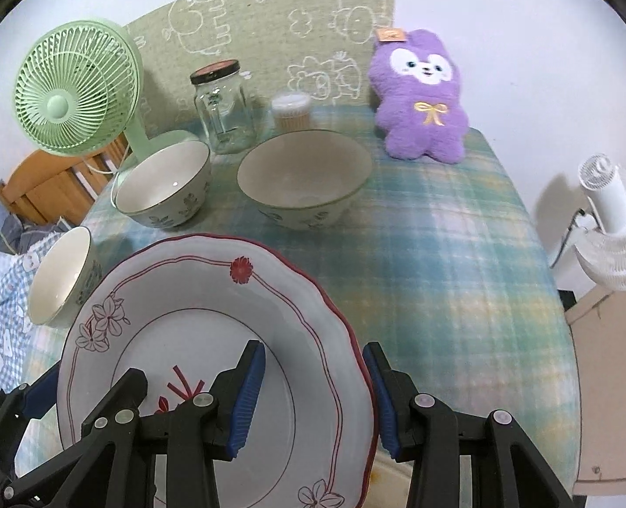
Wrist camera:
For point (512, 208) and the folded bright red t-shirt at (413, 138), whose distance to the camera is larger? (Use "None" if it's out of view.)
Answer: None
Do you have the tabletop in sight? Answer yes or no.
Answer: yes
